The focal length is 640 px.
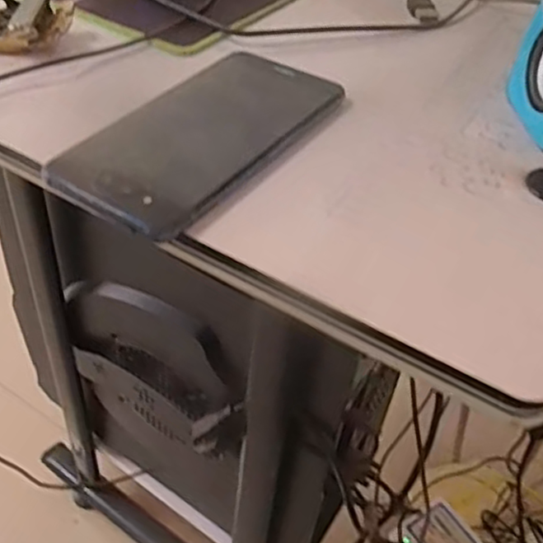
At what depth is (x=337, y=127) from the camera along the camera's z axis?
0.32 m

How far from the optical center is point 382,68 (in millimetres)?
374

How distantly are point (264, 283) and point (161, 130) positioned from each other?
0.10 metres

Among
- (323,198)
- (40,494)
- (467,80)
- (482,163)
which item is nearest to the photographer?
(323,198)

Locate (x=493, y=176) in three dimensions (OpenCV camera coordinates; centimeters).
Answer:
(10.1, -4.4, 30.3)

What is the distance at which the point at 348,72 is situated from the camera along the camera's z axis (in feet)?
1.21

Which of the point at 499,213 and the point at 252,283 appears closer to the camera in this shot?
the point at 252,283

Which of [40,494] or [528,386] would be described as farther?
[40,494]

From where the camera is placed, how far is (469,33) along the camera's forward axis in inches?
16.15

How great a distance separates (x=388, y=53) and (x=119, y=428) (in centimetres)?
56.1

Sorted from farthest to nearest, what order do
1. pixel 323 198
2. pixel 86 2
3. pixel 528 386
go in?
pixel 86 2 > pixel 323 198 > pixel 528 386

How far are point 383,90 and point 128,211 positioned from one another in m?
0.17

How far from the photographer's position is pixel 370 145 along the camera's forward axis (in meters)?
0.31

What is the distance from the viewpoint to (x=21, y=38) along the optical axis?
350 millimetres

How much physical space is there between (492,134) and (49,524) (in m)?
0.79

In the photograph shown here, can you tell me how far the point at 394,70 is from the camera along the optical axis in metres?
0.38

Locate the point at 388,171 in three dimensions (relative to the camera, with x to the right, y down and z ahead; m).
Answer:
(0.053, -0.046, 0.298)

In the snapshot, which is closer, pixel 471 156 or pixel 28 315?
pixel 471 156

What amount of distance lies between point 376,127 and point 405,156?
26 millimetres

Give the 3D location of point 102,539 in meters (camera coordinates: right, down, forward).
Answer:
(-0.227, 0.356, 0.864)

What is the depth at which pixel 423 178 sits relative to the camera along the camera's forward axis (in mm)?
298

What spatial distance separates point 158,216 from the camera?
0.835 feet

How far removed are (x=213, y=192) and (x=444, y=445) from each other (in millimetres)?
747
